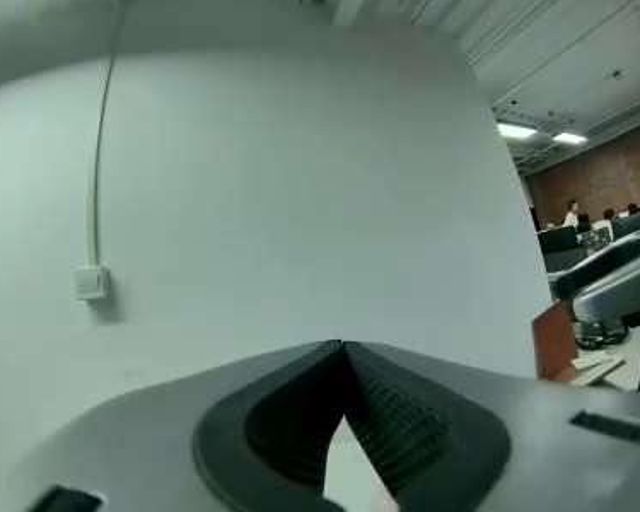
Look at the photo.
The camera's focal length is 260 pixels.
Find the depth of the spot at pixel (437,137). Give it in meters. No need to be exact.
It's 1.08 m away.
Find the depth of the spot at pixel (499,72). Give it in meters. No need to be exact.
It's 1.74 m away.
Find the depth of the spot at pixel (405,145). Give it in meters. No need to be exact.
It's 1.01 m away.
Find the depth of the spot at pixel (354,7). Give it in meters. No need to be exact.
It's 0.88 m away.
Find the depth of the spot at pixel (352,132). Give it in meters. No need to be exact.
It's 0.94 m away.
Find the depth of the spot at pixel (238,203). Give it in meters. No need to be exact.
It's 0.79 m away.
